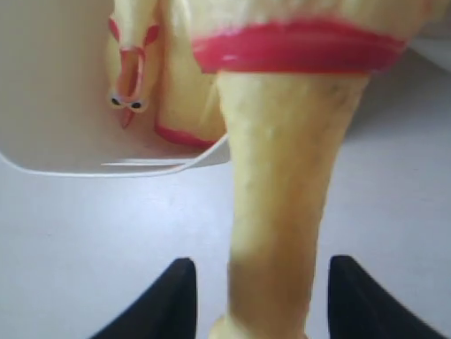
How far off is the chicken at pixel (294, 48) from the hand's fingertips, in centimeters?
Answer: 6.4cm.
